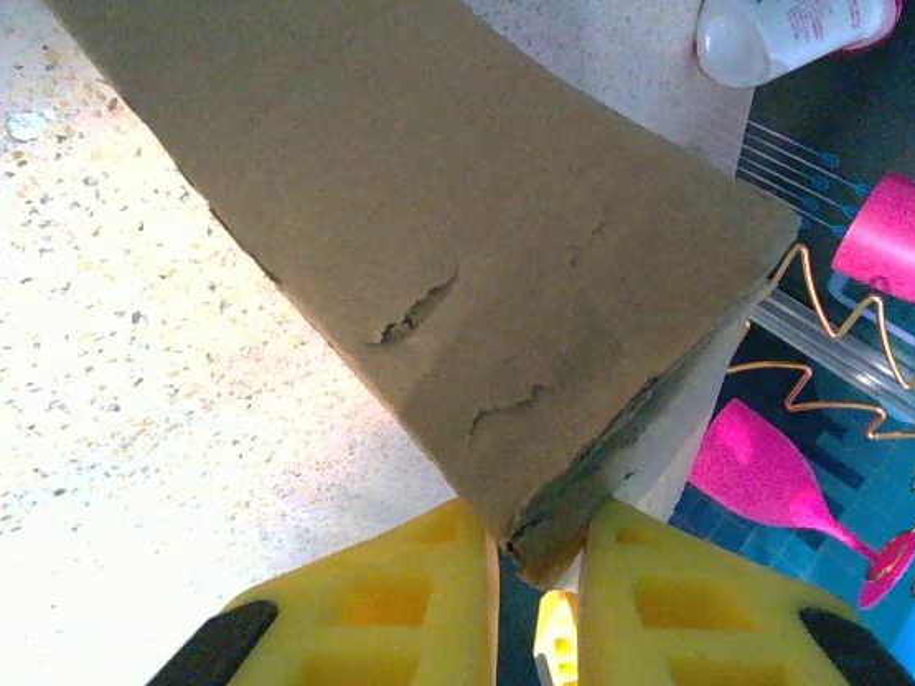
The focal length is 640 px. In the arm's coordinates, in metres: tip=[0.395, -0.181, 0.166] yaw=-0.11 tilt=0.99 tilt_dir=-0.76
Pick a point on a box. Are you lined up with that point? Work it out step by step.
Box: pixel (445, 223)
Going straight down, the gripper lands at: (27, 92)
Offset right in the image ≈ 0.021 m
Offset up in the image ≈ 0.027 m (measured parallel to the ground, though from here the point appears below the landing spot)
Image right, in the arm's axes = (cos(yaw), sin(yaw)) = (cos(-0.11), sin(-0.11)) = (0.994, -0.110)
Image up, in the arm's axes = (-sin(yaw), cos(yaw)) = (0.110, 0.994)
Move = offset right · image right + offset up · image up = 0.021 · (0.994, -0.110) + 0.027 · (0.110, 0.994) = (0.024, 0.025) m
New position = tip + move = (0.395, -0.181) + (0.024, 0.025) = (0.419, -0.156) m
Length of the move = √(0.024² + 0.025²) = 0.035 m
Lined up (within 0.02 m)? 0.035 ≥ 0.02, so no
